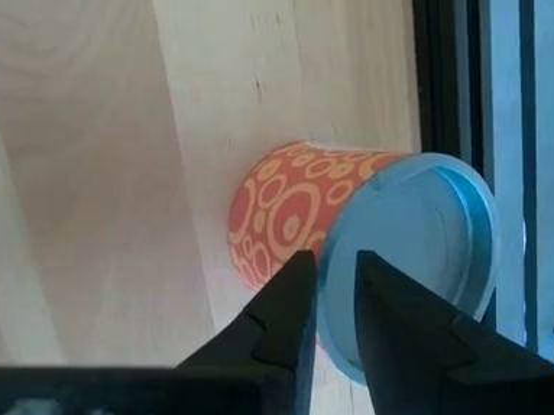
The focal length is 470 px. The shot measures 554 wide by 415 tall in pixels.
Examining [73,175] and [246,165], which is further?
[246,165]

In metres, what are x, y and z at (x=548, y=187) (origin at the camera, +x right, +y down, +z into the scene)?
(0.907, -0.068, 1.526)

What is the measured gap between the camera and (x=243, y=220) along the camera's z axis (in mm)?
143

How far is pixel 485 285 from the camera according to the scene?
12.7cm

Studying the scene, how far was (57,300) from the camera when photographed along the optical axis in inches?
5.29

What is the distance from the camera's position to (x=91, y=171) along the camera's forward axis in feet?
0.435

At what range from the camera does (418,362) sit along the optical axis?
0.064 m

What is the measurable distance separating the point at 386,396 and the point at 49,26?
0.119 meters

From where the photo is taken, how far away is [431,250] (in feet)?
0.410

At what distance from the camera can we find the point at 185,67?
13.9 centimetres

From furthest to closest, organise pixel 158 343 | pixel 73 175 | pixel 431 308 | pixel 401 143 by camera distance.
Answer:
1. pixel 401 143
2. pixel 158 343
3. pixel 73 175
4. pixel 431 308

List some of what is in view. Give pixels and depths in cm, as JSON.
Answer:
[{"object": "orange can", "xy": [263, 217], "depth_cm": 13.0}]

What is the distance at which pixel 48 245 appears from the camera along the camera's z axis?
13.1 centimetres

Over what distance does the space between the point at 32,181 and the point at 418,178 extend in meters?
0.103

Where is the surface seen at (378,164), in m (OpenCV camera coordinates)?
(0.024, -0.010, 0.108)

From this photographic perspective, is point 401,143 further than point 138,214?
Yes

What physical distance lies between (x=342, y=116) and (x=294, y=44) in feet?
0.102

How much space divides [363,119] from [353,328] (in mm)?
87
